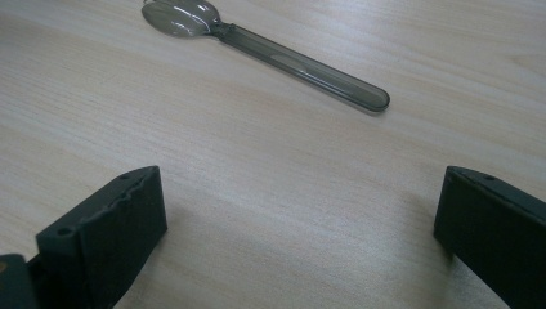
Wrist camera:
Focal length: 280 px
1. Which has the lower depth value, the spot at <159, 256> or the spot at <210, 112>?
the spot at <159, 256>
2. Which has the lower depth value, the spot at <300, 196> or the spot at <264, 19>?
the spot at <300, 196>
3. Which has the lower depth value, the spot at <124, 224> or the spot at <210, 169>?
the spot at <124, 224>
